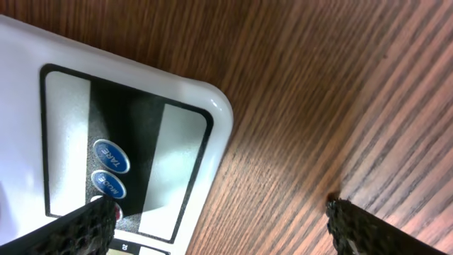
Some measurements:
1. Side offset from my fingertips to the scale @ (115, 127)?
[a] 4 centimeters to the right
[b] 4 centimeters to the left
b
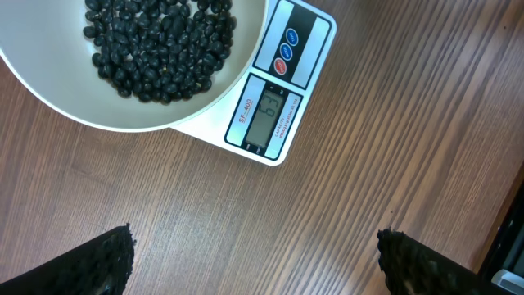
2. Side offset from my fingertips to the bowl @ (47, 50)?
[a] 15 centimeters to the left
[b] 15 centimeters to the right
a
